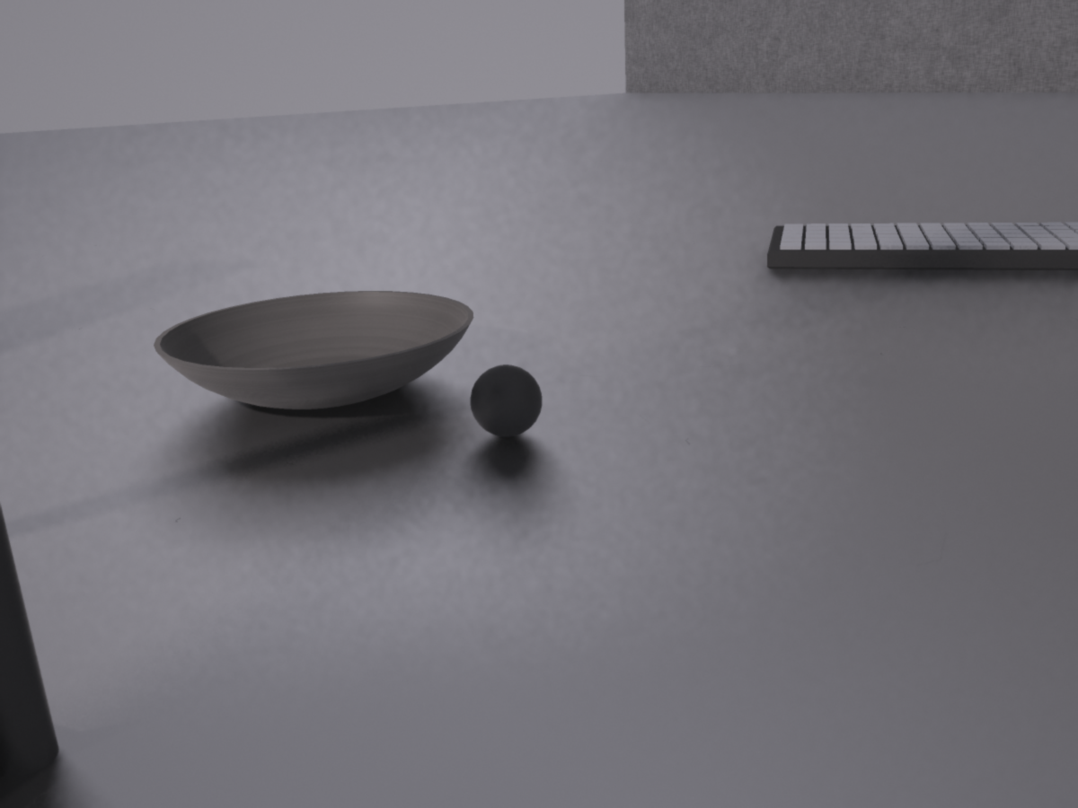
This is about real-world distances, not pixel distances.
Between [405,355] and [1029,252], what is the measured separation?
1.674 feet

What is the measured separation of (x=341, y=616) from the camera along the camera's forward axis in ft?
1.033

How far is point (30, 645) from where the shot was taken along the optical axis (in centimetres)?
24.5

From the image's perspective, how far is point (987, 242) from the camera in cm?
76.7

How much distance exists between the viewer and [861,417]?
0.464m

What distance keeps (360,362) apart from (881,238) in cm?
50.7

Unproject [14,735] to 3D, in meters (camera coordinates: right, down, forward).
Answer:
(-0.128, 0.081, 0.245)

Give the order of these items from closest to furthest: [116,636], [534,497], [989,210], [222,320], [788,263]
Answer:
[116,636]
[534,497]
[222,320]
[788,263]
[989,210]

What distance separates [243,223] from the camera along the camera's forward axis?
119.0 cm

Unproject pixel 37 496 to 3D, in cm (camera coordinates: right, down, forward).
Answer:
(-21.0, 3.9, 41.8)

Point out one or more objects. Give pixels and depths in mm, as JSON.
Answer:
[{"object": "bowl", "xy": [315, 343], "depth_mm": 598}]

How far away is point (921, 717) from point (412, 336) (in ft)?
1.288

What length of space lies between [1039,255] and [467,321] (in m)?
0.465

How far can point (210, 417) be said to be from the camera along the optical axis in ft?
1.666

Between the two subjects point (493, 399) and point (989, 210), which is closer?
point (493, 399)

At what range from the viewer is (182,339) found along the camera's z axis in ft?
1.792

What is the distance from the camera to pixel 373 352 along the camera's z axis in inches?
23.20

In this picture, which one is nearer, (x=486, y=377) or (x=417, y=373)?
(x=486, y=377)
